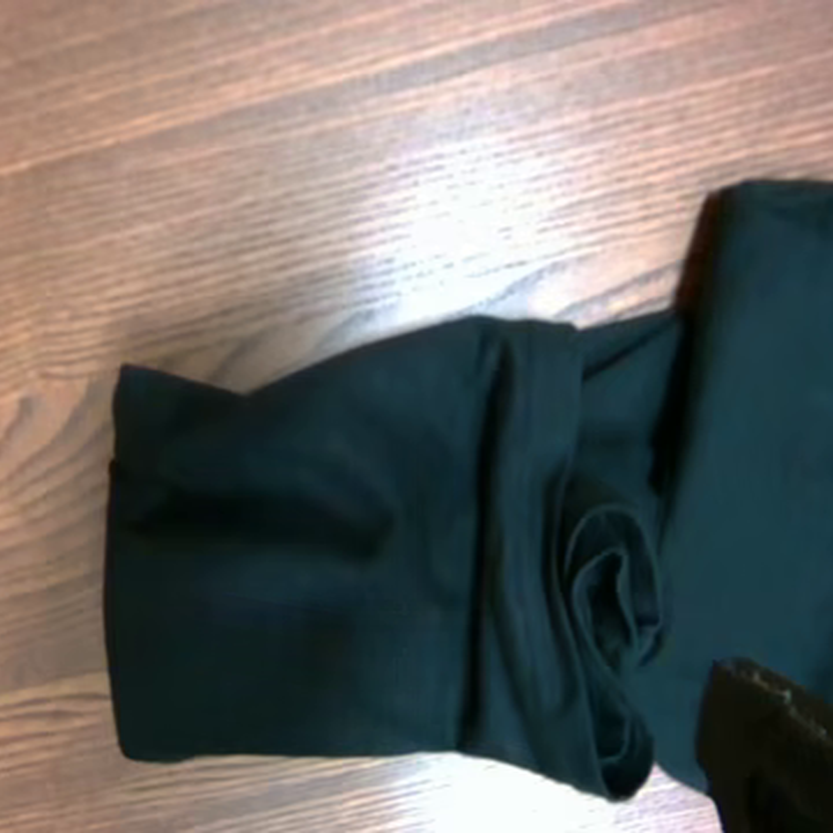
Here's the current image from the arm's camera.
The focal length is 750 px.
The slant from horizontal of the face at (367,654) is 8 degrees.
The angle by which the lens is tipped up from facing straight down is 7 degrees.
